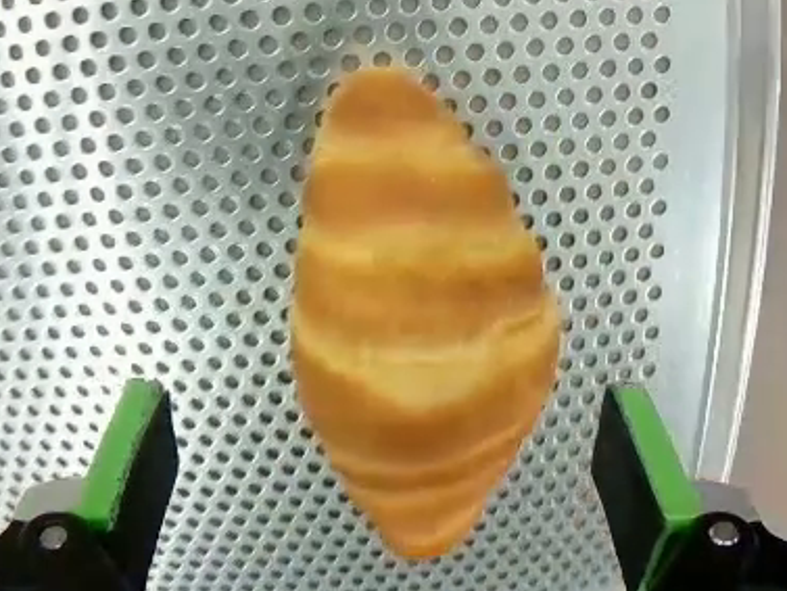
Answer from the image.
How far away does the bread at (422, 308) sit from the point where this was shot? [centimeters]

Looks like 16.6 cm.

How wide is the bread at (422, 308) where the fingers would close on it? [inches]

2.6 in

